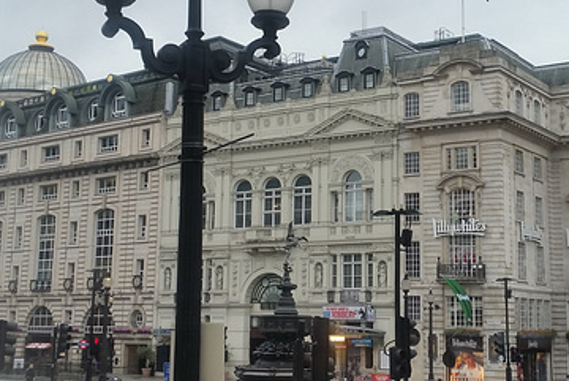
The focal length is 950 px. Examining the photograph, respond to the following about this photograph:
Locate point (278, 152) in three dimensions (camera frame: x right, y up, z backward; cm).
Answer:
(-38, 266, -6634)

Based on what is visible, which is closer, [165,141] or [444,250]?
[444,250]

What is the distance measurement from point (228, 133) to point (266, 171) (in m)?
4.66

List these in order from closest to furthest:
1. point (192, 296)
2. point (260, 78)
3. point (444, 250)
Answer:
point (192, 296) → point (444, 250) → point (260, 78)

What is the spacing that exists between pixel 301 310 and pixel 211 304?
8.05 metres

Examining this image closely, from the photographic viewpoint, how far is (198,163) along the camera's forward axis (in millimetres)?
10490

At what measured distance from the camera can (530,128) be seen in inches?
2280

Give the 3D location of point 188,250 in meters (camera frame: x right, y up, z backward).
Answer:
(-1.03, -0.65, -10.38)

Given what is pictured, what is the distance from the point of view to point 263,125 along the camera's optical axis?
67552 millimetres

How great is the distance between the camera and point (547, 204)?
61.2 meters

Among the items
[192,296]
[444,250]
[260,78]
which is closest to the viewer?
[192,296]

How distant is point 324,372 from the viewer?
48.8 feet

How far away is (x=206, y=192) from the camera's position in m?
69.4

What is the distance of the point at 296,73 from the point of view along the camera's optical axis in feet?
237

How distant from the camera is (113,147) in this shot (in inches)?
3094

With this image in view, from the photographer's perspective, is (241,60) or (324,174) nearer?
(241,60)

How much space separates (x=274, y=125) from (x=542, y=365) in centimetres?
2440

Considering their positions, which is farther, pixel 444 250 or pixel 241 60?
pixel 444 250

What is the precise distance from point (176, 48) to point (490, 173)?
4751 cm

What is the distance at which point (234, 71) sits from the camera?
11.3 m

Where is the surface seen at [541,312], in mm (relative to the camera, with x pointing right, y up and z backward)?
(16111, -7665, -58682)

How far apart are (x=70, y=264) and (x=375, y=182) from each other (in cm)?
3037

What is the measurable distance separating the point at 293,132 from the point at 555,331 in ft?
72.3
